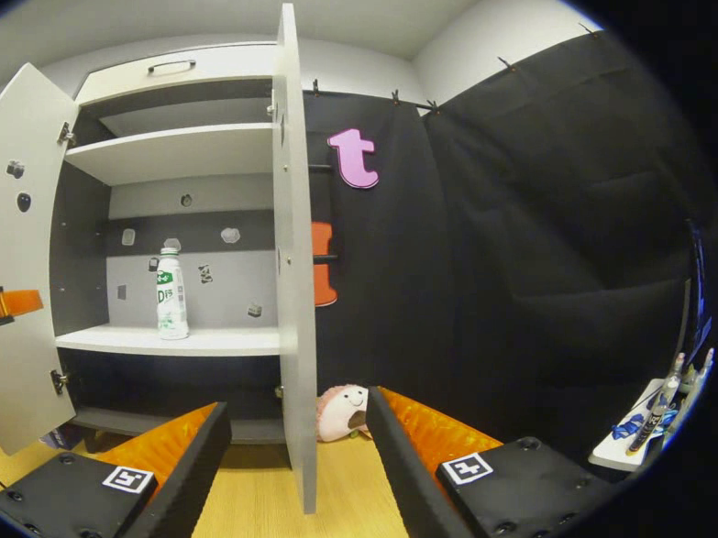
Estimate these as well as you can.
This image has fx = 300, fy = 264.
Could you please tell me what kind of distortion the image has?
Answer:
Fisheye, wide-angle distortion
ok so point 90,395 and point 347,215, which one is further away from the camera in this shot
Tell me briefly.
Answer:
Looks like point 347,215.
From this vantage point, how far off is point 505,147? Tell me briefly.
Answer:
About 91.8cm from the camera.
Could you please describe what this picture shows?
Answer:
A wide-angle view past two orange-and-black gripper fingers shows an open cabinet with a white and green bottle on a shelf, next to black curtains and a small plush toy.
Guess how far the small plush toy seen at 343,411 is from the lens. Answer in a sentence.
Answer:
The camera is 73.1cm from the small plush toy seen at 343,411.
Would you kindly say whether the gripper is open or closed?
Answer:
The gripper is open.
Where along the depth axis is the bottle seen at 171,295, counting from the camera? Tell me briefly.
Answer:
About 51.4cm from the camera.
